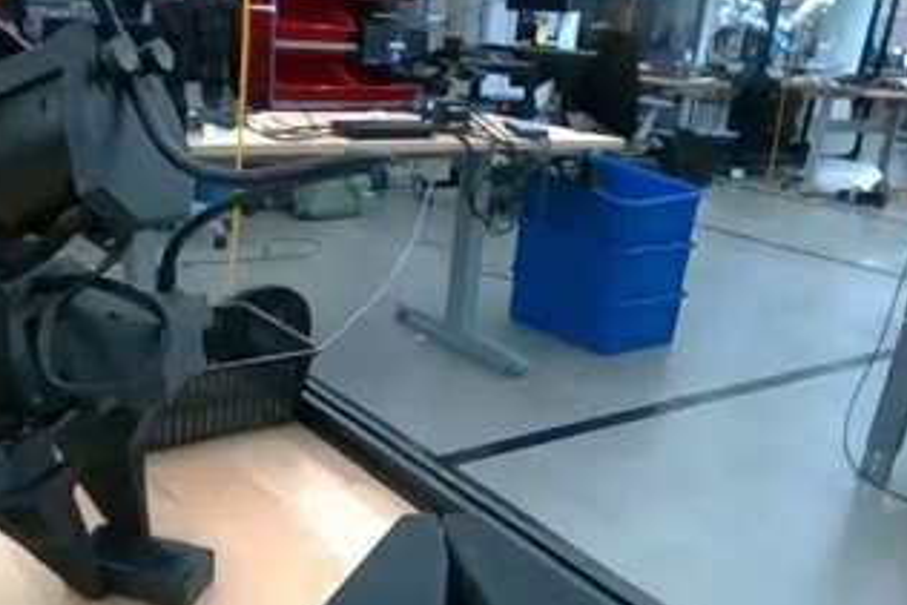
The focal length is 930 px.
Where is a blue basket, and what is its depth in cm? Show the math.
Position in the image: (635, 210)
Endpoints: (537, 181), (692, 221)
Apparent span = sqrt((692 - 537)^2 + (221 - 181)^2) = 160 px
Physical span: about 55.6 cm
Distance = focal length * physical span / apparent span = 930 * 55.6 / 160 = 323.2 cm
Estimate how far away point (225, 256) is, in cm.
372.7
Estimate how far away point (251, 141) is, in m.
2.29
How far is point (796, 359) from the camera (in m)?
3.38
